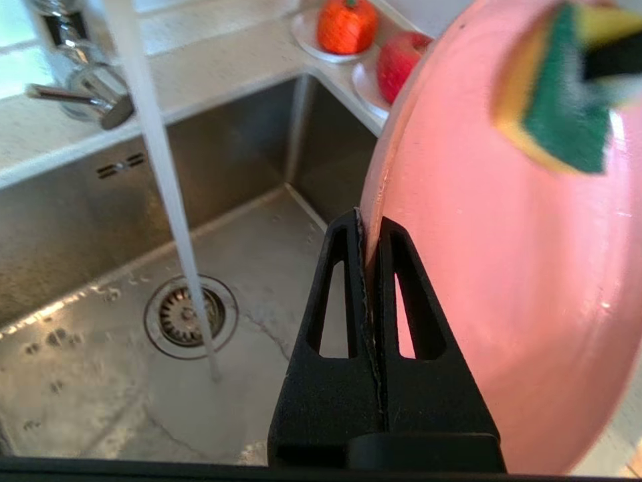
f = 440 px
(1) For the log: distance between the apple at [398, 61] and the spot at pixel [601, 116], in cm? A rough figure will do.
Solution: Just about 35 centimeters.
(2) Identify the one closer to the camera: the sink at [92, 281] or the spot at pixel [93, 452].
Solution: The closer one is the spot at pixel [93, 452].
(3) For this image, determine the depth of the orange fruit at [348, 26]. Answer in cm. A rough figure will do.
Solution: 53 centimeters, roughly.
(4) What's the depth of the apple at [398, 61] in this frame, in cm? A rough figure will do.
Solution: It's roughly 50 centimeters from the lens.
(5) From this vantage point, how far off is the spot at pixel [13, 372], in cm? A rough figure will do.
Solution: It's about 49 centimeters away.
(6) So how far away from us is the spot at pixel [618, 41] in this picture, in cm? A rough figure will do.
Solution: The camera is 17 centimeters from the spot at pixel [618, 41].
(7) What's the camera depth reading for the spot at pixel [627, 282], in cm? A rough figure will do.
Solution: 22 centimeters, roughly.
